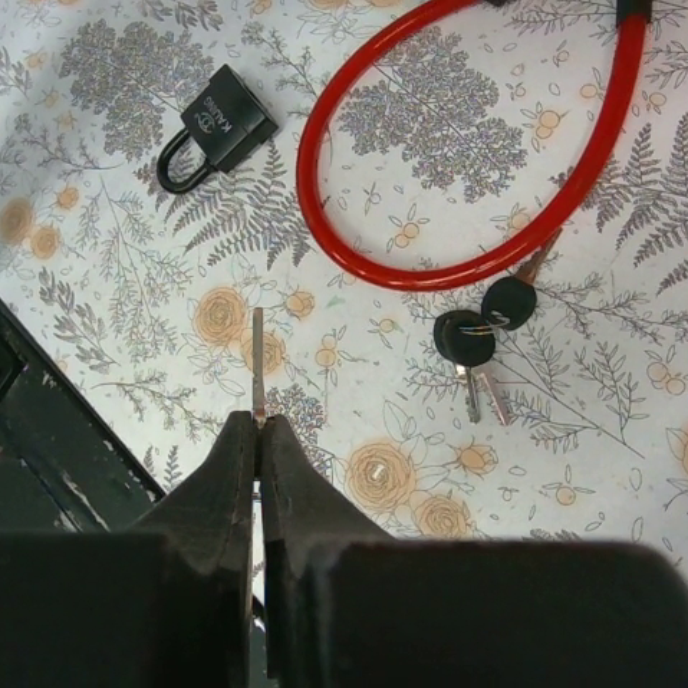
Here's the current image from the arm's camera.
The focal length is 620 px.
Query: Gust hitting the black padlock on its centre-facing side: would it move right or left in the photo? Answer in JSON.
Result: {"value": "left"}
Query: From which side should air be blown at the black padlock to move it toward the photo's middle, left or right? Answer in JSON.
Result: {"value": "left"}
